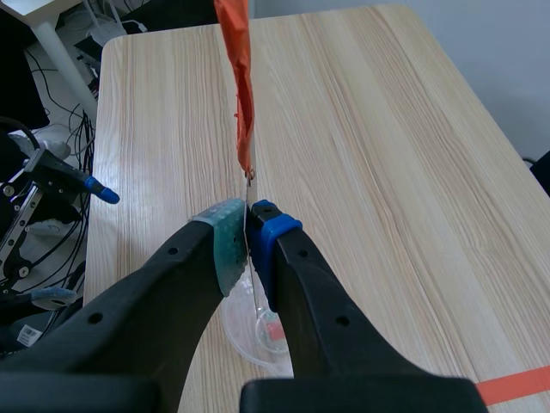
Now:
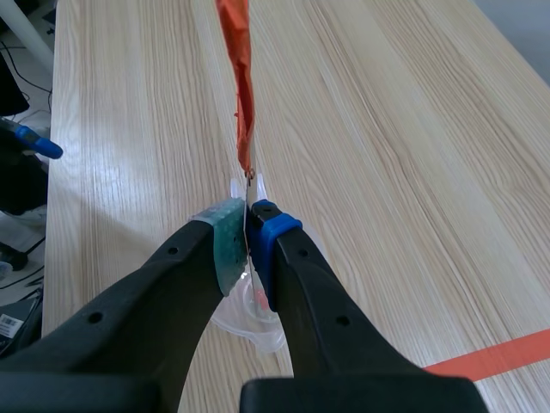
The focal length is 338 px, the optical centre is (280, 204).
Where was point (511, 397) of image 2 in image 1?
out of view
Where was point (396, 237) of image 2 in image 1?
[388, 286]
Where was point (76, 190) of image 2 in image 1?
[114, 223]
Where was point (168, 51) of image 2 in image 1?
[199, 101]
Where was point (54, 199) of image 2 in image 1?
[94, 229]
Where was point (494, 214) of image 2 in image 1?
[471, 272]
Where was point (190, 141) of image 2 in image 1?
[215, 186]
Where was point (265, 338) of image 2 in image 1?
[272, 367]
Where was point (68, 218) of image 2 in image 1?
[105, 248]
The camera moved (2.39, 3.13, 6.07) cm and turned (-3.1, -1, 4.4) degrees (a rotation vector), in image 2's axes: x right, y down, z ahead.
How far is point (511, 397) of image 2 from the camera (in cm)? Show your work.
Match in image 1: out of view, so can't triangulate
Depth: about 26.5 cm
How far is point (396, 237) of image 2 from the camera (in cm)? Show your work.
Match in image 1: (388, 286)
Lens distortion: small
With the camera's turn undone = (388, 286) rotated by (3.1, 1, -4.4) degrees = (399, 259)
Shift in y = 259 - 237 = 22 px
Pixels from centre = 259 - 204 = 55 px
Depth = (focal length * move down - pixels from centre * move ahead) / shift = (338 * 3.13 - 55 * 6.07) / 22 = (1057.94 - 333.85) / 22 = 724.09 / 22 = 32.9 cm
